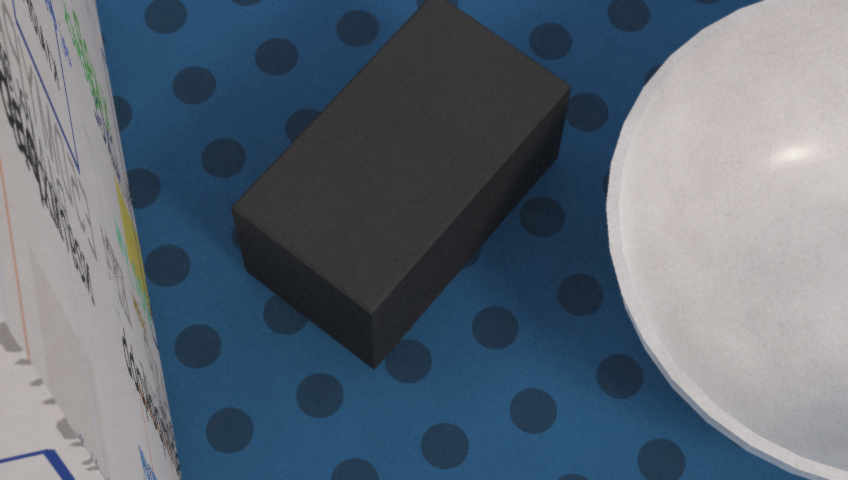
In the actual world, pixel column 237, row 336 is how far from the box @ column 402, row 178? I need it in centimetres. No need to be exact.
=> around 7 cm
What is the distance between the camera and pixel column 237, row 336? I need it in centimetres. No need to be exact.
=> around 42 cm
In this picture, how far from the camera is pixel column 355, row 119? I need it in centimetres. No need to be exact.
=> around 40 cm
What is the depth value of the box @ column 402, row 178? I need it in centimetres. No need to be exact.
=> around 40 cm
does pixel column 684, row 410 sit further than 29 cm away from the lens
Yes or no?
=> yes
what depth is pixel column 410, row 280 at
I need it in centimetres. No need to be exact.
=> around 39 cm
